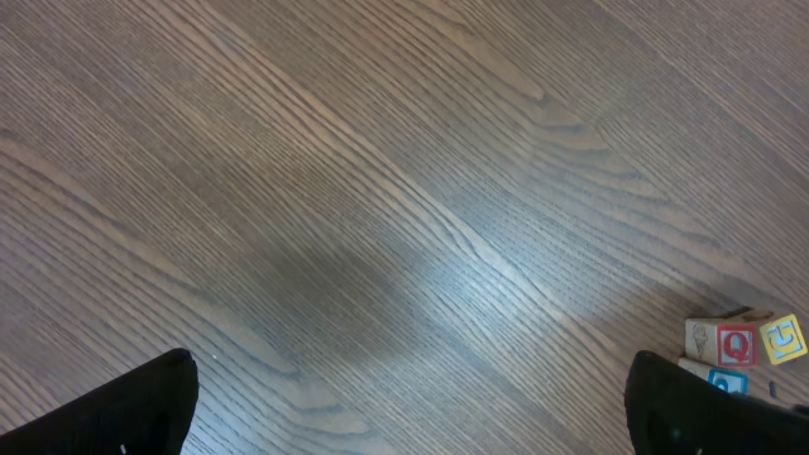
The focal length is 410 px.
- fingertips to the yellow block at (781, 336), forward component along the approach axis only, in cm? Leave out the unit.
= 16.2
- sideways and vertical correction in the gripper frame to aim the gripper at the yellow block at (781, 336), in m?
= right by 0.275, then down by 0.130
